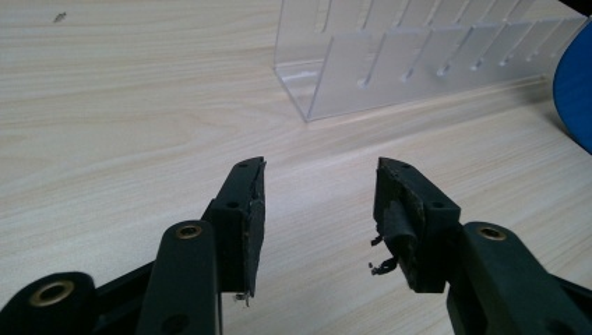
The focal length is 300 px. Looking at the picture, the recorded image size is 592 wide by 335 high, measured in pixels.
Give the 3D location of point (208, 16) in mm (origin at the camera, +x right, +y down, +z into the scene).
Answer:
(-80, -139, 277)

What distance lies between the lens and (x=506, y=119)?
0.269m

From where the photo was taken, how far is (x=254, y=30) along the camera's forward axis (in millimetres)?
278

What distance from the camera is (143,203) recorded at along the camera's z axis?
0.527 feet

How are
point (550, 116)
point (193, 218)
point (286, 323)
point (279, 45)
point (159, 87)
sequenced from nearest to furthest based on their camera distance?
point (286, 323) < point (193, 218) < point (159, 87) < point (279, 45) < point (550, 116)

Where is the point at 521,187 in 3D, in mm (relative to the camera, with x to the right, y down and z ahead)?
(166, 15, 221)

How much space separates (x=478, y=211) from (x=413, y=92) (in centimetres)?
10.4

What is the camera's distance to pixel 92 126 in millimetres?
183

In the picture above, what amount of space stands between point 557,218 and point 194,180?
0.803ft

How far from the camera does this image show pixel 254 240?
86 mm

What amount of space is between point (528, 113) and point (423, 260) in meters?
0.284

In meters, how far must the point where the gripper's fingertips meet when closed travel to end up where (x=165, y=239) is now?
0.061

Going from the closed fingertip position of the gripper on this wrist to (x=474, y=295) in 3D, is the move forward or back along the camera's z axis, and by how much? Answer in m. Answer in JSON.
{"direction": "back", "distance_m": 0.047}

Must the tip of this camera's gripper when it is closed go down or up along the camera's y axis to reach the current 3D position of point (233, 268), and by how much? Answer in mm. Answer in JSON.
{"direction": "down", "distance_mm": 18}

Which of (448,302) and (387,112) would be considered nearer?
(448,302)

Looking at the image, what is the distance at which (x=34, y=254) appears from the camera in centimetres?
13.7

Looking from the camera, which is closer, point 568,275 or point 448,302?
point 448,302

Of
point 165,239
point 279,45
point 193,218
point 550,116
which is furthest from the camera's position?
point 550,116

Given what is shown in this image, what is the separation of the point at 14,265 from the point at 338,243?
152 mm

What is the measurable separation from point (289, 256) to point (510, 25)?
23.3cm

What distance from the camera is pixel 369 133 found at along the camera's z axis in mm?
225

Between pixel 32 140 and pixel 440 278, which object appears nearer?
pixel 440 278

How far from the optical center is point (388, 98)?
0.777 feet

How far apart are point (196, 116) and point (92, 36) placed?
115 mm

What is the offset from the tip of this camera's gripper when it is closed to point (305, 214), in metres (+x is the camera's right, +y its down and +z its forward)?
(-0.004, 0.019, 0.061)

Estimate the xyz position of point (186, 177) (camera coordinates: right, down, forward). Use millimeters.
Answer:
(-63, 6, 174)

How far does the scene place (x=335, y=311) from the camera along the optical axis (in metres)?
0.146
